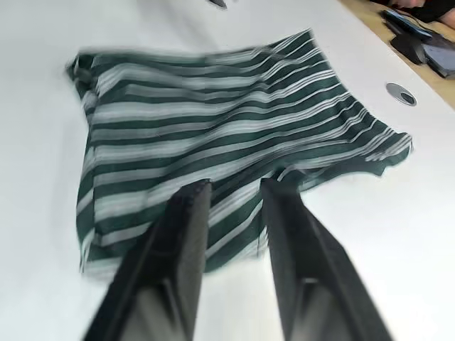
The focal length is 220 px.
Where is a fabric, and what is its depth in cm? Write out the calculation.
Position in the image: (239, 117)
Endpoints: (83, 167), (409, 136)
Size in pixels = sqrt((409 - 83)^2 + (167 - 136)^2) = 327 px
Physical size: about 36.4 cm
Distance = focal length * physical size / size in pixels = 220 * 36.4 / 327 = 24.5 cm
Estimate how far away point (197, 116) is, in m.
0.232
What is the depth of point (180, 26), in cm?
32.7
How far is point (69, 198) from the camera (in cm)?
17.0
